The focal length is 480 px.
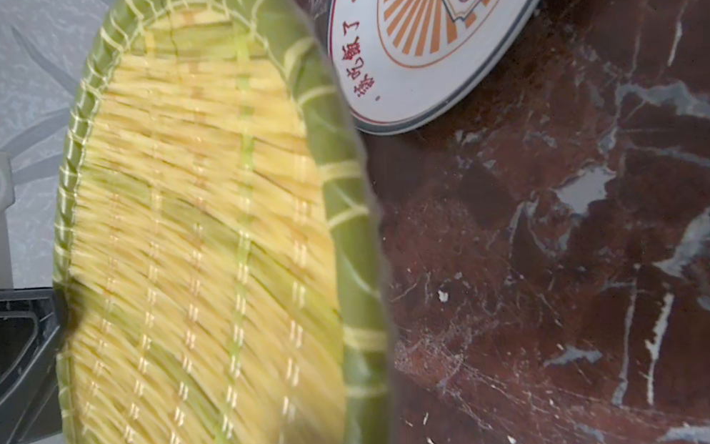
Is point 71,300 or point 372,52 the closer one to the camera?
point 71,300

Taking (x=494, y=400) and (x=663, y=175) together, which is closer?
(x=663, y=175)

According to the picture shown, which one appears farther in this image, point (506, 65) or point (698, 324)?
point (506, 65)

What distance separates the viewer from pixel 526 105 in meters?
0.211

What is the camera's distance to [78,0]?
62.2 centimetres

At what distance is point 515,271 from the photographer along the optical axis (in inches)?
7.98

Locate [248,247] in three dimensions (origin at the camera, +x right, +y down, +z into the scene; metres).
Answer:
(-0.025, 0.006, 0.112)

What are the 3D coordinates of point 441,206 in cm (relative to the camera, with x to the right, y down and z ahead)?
(4.2, -0.7, 24.3)

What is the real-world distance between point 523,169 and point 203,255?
5.49 inches

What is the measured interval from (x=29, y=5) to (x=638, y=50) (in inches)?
27.16

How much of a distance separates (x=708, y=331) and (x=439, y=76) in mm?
152

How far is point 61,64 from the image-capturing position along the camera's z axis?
614 millimetres

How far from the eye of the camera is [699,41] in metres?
0.160

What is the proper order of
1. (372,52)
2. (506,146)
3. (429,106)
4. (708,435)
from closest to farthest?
(708,435) < (506,146) < (429,106) < (372,52)

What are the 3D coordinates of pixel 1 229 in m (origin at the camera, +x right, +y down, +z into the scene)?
(-0.181, 0.003, 0.238)

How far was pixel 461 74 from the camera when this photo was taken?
22.5 cm

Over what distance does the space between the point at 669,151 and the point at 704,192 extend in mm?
17

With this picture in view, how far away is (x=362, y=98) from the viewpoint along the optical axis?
0.957 ft

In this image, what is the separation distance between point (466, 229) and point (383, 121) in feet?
0.247

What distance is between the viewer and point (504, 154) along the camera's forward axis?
0.710 ft

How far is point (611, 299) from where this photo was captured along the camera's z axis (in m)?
0.170

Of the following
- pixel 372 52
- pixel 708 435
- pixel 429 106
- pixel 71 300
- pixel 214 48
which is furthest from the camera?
pixel 372 52
